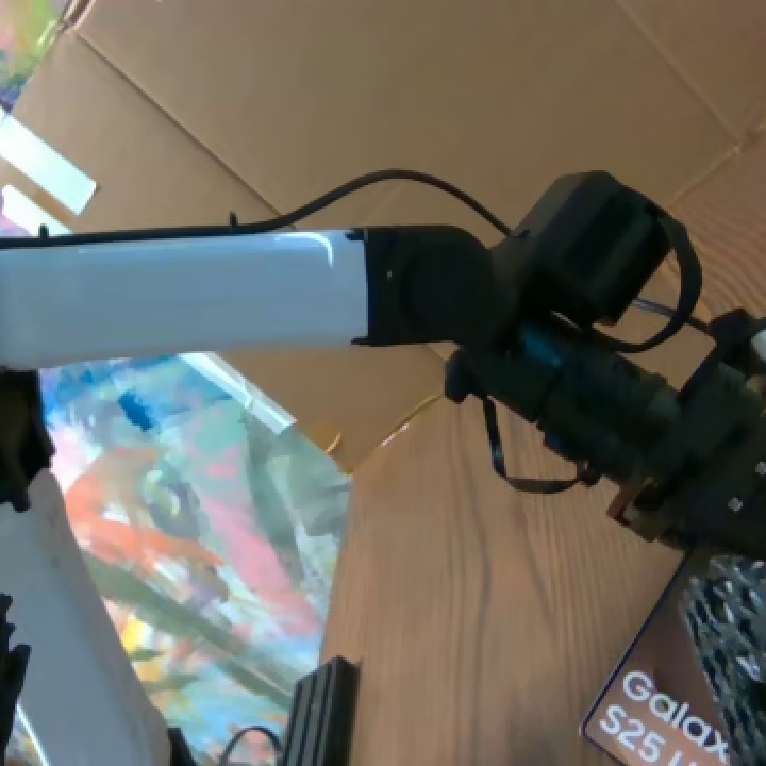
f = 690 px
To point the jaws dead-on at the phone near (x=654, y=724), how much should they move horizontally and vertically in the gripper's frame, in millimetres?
Right: 143 millimetres / down: 191 millimetres.
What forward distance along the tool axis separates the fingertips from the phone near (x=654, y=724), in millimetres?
140 millimetres.
